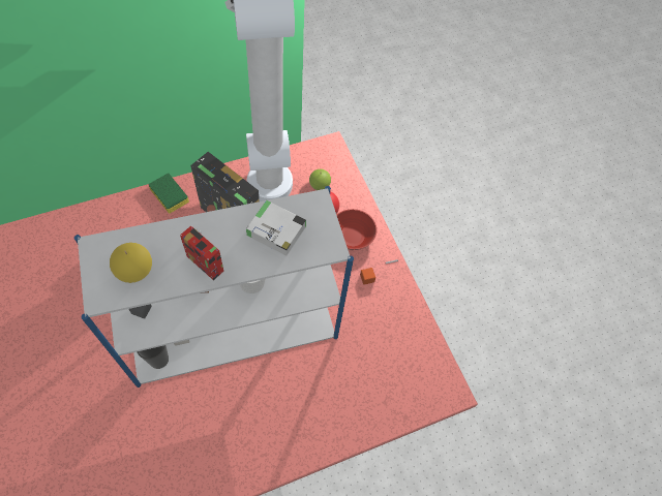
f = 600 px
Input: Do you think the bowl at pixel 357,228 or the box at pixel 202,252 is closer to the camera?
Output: the box
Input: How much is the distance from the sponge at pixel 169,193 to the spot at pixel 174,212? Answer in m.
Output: 0.05 m
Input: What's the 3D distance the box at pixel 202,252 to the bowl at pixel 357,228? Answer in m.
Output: 0.70 m
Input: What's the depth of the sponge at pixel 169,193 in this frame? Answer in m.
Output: 1.65 m
